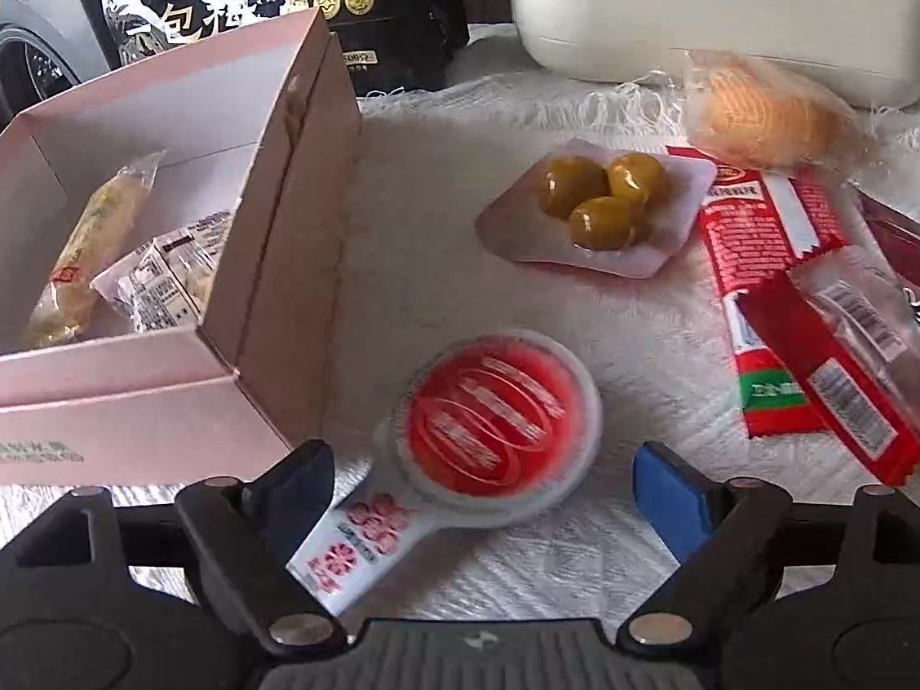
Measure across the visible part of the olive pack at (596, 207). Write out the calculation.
Physical size ≈ 7.6 cm
Endpoints: (500, 194), (694, 221)
Size in pixels = √((694 - 500)² + (221 - 194)²) = 196 px
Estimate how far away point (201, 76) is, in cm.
27.0
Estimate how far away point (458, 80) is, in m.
0.320
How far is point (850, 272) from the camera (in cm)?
16.7
